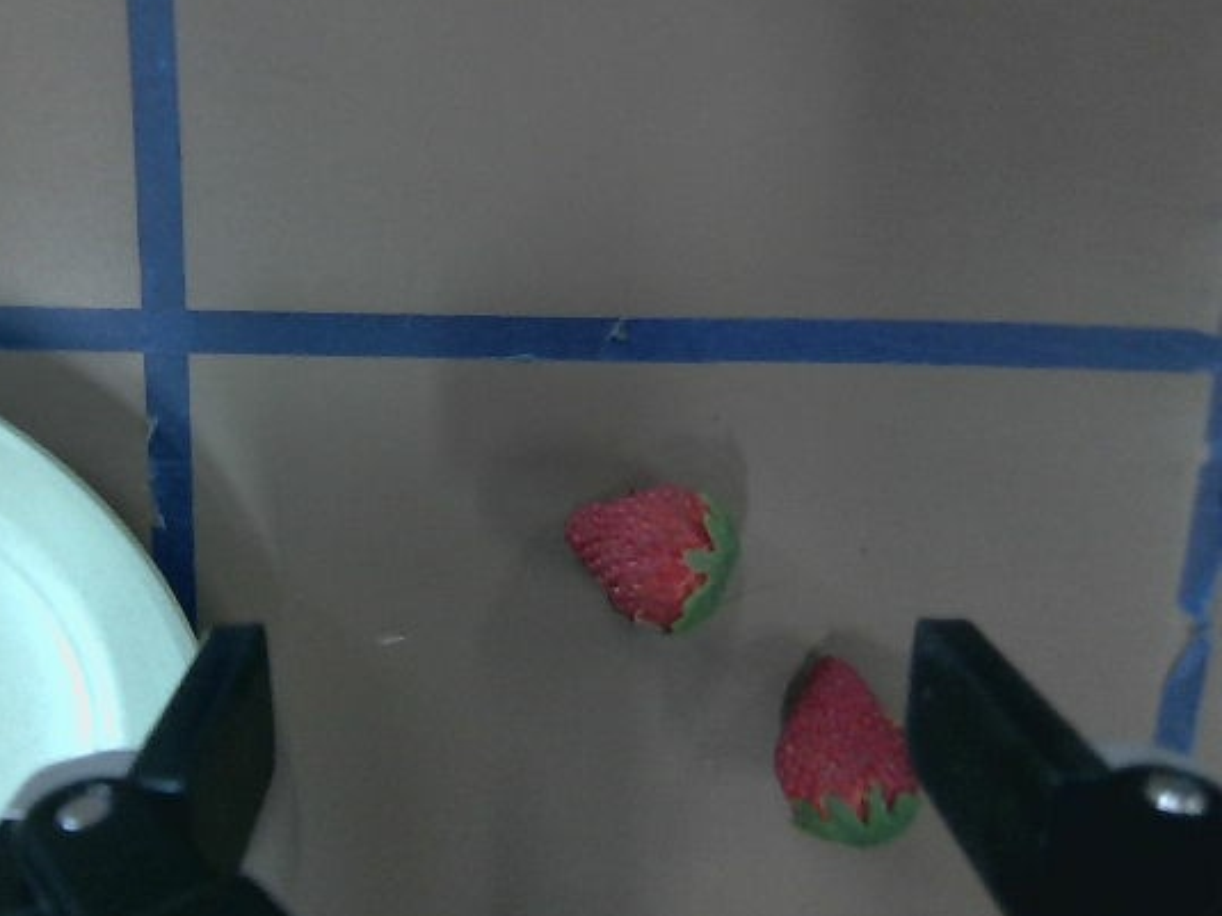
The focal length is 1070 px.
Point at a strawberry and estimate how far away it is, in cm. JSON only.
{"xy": [661, 549], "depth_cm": 22.0}
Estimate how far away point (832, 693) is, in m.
0.241
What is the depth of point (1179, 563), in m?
0.245
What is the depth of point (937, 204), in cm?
22.8
